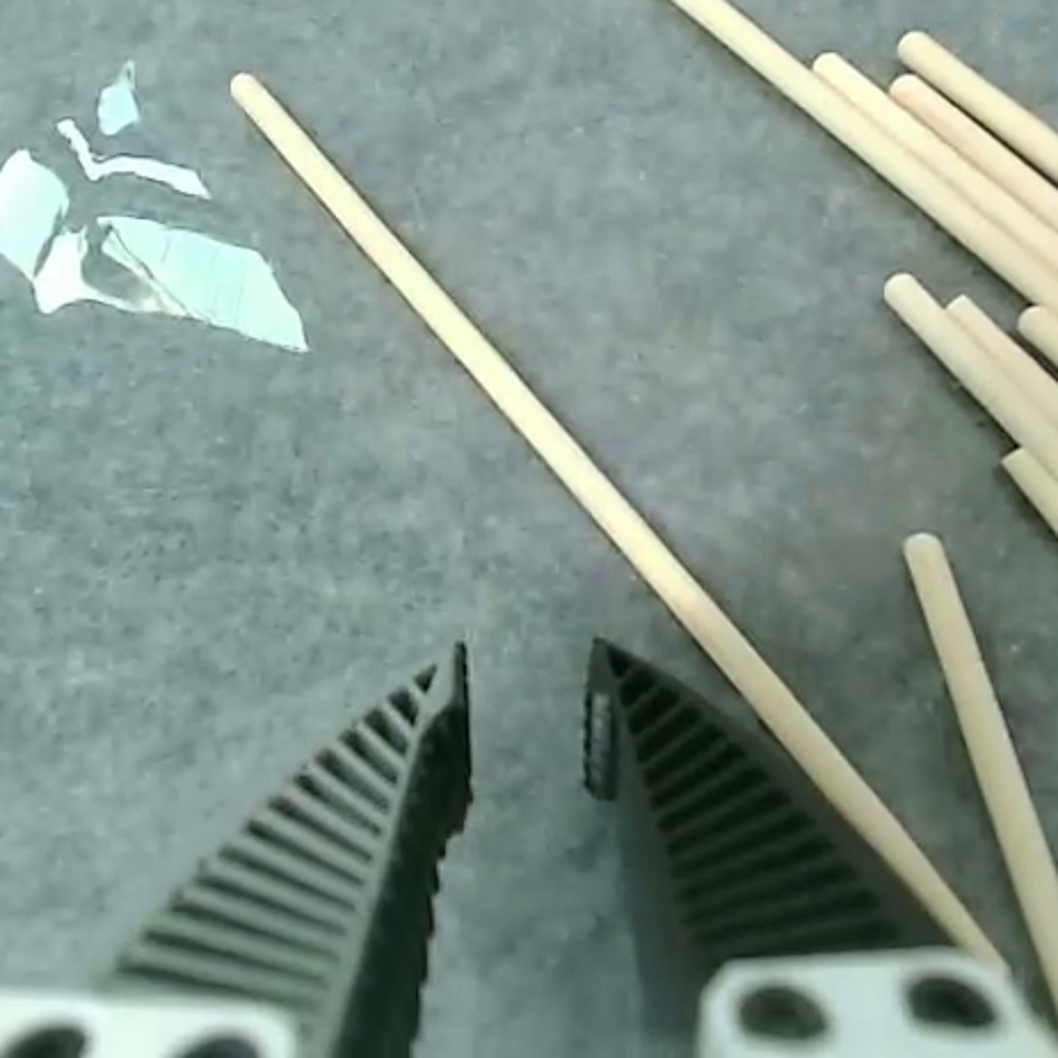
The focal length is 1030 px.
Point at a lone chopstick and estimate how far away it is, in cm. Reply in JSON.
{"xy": [579, 476], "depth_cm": 16.8}
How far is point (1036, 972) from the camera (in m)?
0.143
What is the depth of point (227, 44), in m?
0.201
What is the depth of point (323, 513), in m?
0.171
